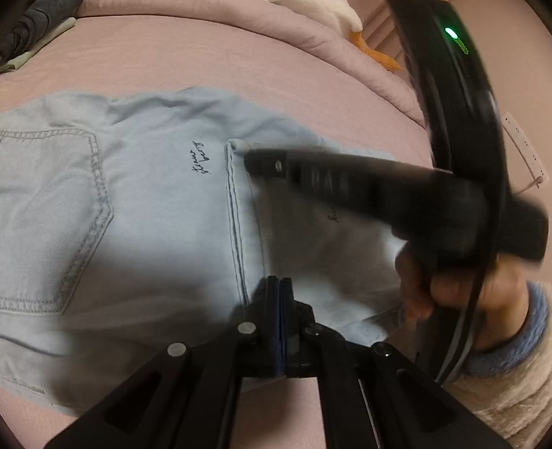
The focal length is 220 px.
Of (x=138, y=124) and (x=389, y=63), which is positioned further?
(x=389, y=63)

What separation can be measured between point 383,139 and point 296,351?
355 millimetres

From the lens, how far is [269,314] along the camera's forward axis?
8.8 centimetres

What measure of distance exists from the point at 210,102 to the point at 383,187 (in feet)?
0.481

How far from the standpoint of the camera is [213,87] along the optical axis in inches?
6.87

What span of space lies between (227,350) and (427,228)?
0.251 feet

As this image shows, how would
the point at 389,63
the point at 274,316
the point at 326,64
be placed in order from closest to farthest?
the point at 274,316 < the point at 326,64 < the point at 389,63

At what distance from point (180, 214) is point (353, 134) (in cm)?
24.2

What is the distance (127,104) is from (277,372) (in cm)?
17.5

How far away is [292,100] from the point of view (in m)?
0.230

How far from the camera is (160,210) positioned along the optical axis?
0.104 meters

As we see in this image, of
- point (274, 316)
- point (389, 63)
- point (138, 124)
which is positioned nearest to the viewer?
point (274, 316)

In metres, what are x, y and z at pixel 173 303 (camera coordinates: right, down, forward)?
(-0.047, 0.036, 0.089)

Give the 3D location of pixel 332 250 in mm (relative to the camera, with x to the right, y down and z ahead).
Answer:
(39, 18, 151)

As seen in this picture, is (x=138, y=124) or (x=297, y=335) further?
(x=138, y=124)

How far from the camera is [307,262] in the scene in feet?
0.457

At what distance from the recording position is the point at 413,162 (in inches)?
13.91

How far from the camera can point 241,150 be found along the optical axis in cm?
14.5

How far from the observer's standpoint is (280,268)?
128mm

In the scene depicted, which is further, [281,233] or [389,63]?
[389,63]

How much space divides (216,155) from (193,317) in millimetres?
97

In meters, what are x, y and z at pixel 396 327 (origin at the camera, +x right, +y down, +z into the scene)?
(0.097, 0.082, 0.147)

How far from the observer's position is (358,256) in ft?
0.515
